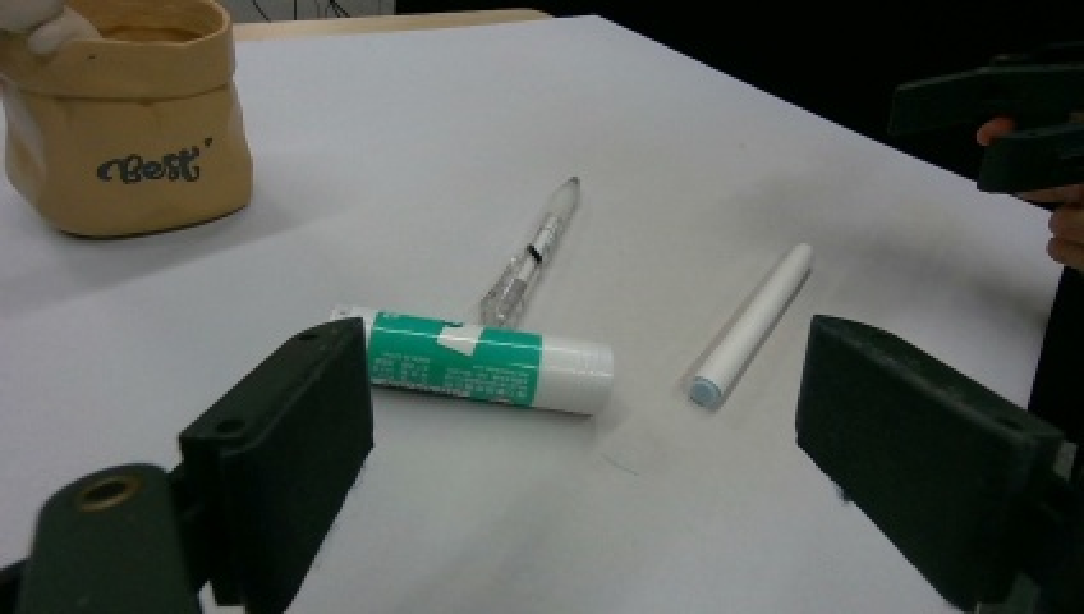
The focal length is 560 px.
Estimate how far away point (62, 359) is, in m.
0.176
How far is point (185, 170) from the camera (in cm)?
21.6
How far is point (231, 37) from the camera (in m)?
0.210
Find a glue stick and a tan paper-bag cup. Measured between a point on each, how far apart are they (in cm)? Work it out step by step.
Glue stick: at (469, 362), depth ~ 18.3 cm
Tan paper-bag cup: at (129, 159), depth ~ 20.2 cm
Difference across the image ~ 14.6 cm
Depth difference = 20.2 - 18.3 = 1.9 cm
Straight-line distance = sqrt(difference across the image**2 + depth difference**2) = sqrt(14.6**2 + 1.9**2) = 14.7 cm
